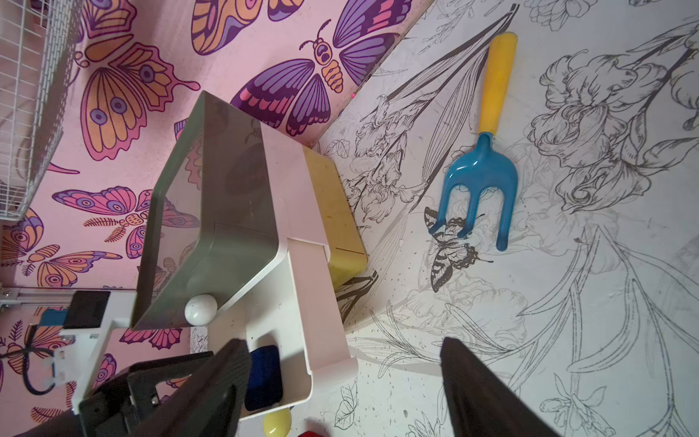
### In this photo, which way should my eyes move to go from the yellow knob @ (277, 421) to the yellow handle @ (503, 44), right or left?
A) left B) right
B

### To retreat from the yellow handle, should a gripper at the image's centre head right or left in the picture?
A) right B) left
B

### If paint floods the photo upward from the bottom, does the yellow handle stay clear of it longer than the yellow knob?
A) no B) yes
B

